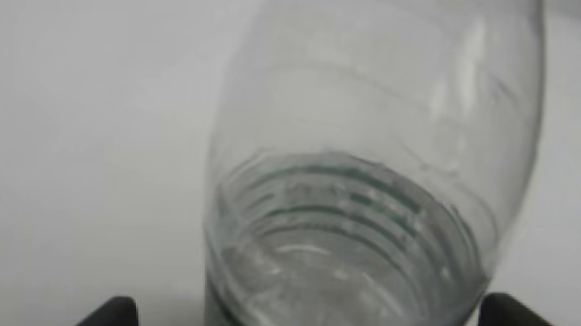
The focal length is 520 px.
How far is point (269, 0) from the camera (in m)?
0.372
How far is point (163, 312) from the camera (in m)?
0.182
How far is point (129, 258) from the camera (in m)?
0.198
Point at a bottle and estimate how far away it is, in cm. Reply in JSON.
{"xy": [374, 141], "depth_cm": 27.0}
